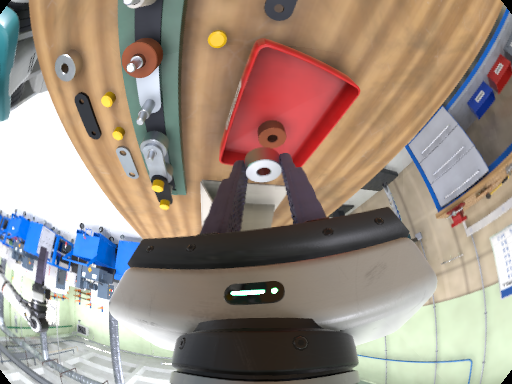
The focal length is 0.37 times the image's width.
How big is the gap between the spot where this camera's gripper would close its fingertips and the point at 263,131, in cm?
6.4

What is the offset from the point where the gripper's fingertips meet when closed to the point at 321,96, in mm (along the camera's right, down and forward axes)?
(78, -98, 9)

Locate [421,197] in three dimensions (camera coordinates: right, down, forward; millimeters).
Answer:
(1962, 65, 1616)

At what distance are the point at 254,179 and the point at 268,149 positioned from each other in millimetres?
38

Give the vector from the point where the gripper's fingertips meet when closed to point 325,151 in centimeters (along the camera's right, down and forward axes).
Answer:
(11.6, -4.4, 10.9)

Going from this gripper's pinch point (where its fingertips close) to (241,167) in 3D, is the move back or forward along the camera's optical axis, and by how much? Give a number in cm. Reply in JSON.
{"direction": "back", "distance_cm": 2.4}

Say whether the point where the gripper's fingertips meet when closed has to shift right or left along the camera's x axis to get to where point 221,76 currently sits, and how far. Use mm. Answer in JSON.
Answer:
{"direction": "left", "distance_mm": 49}

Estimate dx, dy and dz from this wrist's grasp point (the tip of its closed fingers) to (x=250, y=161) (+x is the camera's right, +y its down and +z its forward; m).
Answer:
(-0.014, -0.003, -0.018)

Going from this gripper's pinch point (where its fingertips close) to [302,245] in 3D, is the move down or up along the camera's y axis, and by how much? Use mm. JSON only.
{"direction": "down", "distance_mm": 48}

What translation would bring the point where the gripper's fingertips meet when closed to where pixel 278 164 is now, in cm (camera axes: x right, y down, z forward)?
(1.5, 0.0, -1.7)

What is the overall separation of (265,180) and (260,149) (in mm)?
39

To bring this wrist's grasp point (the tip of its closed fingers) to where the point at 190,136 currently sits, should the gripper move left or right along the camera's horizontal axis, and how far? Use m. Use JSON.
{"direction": "left", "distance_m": 0.107}

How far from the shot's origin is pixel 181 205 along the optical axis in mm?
446

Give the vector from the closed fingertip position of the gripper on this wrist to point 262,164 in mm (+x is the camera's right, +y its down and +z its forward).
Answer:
(-2, 0, -18)

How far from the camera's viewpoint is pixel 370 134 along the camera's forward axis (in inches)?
10.96

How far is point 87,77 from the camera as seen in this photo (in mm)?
140

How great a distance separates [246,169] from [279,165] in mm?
34

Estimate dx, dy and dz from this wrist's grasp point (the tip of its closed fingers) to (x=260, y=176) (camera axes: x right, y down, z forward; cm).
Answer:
(-0.3, 1.1, -0.1)

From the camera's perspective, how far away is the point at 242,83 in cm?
17.4

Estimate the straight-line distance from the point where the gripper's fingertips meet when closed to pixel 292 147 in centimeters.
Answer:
11.4
